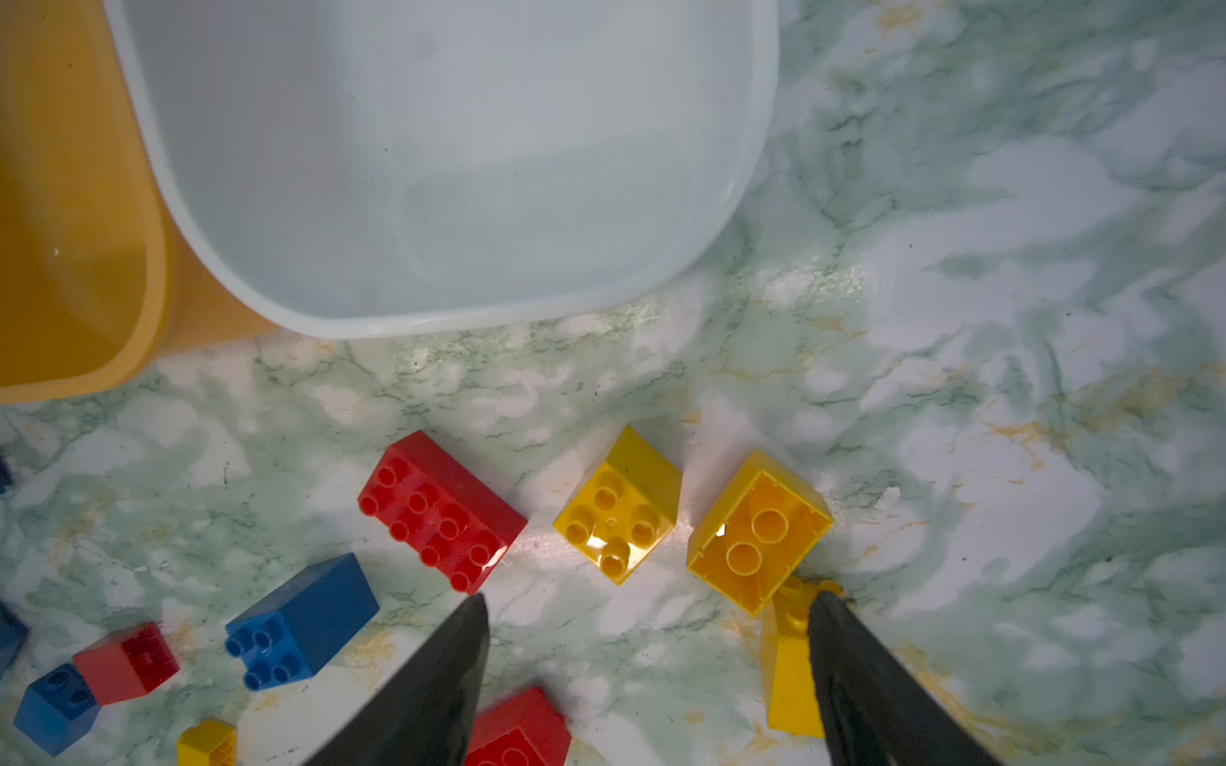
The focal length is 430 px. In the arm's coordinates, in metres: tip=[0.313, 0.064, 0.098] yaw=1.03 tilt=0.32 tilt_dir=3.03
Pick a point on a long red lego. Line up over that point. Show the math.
Long red lego: pixel (440, 512)
Where the gripper would land: (662, 505)
Error right in the image ≈ -0.095 m
Error up in the image ≈ -0.019 m
Image right, in the arm's axes = (cos(yaw), sin(yaw)) = (cos(1.03), sin(1.03)) = (0.515, 0.857)
Image up, in the arm's axes = (-sin(yaw), cos(yaw)) = (-0.857, 0.515)
Move = error right × image right + error up × image up = -0.095 × (0.515, 0.857) + (-0.019) × (-0.857, 0.515) = (-0.033, -0.091) m
Goal = tip + move = (0.313, 0.064) + (-0.033, -0.091) = (0.280, -0.027) m
Length of the move = √((-0.033)² + (-0.091)²) = 0.097 m
Lined up to begin with (within 0.02 m)? 0.097 ≥ 0.02, so no
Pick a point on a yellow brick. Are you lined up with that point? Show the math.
Yellow brick: pixel (619, 514)
Where the gripper would land: (662, 505)
Error right in the image ≈ -0.015 m
Error up in the image ≈ -0.003 m
Image right, in the arm's axes = (cos(yaw), sin(yaw)) = (cos(1.03), sin(1.03)) = (0.515, 0.857)
Image up, in the arm's axes = (-sin(yaw), cos(yaw)) = (-0.857, 0.515)
Move = error right × image right + error up × image up = -0.015 × (0.515, 0.857) + (-0.003) × (-0.857, 0.515) = (-0.005, -0.014) m
Goal = tip + move = (0.313, 0.064) + (-0.005, -0.014) = (0.308, 0.050) m
Length of the move = √((-0.005)² + (-0.014)²) = 0.015 m
Lined up (within 0.02 m)? 0.015 < 0.02, so yes
